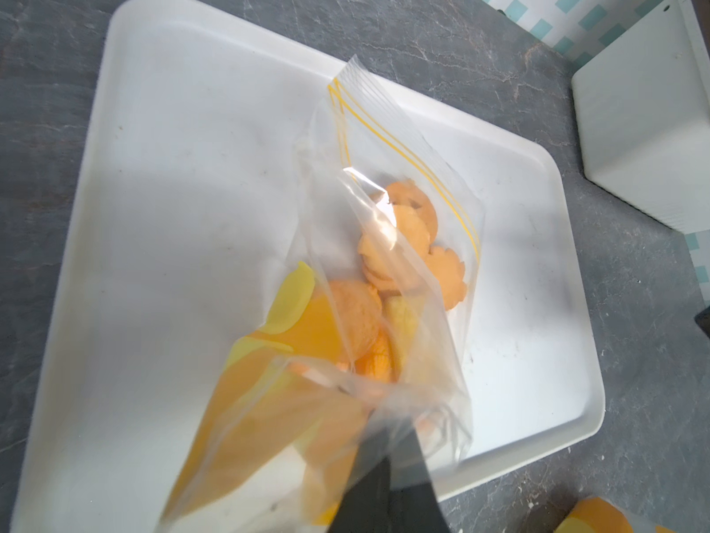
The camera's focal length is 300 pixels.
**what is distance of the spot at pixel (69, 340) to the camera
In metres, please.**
0.133m

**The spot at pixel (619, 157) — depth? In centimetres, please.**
31.9cm

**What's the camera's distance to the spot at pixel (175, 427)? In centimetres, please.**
14.3cm

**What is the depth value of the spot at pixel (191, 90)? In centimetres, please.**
17.5cm

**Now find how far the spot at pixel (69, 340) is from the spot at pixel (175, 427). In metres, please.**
0.053m

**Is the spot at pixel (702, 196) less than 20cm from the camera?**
no

